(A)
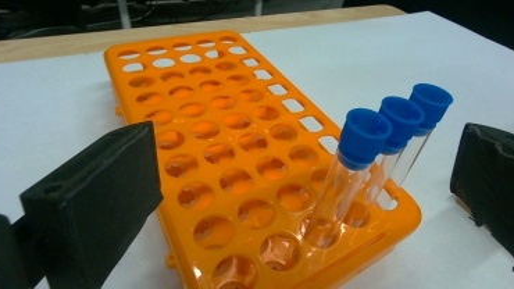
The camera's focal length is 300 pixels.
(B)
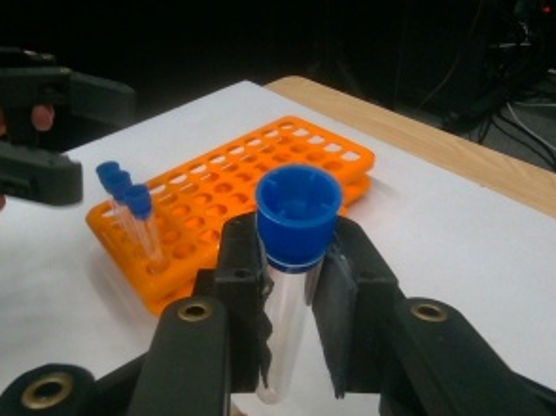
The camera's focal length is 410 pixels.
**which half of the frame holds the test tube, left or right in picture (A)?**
right

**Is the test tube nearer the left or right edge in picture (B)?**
left

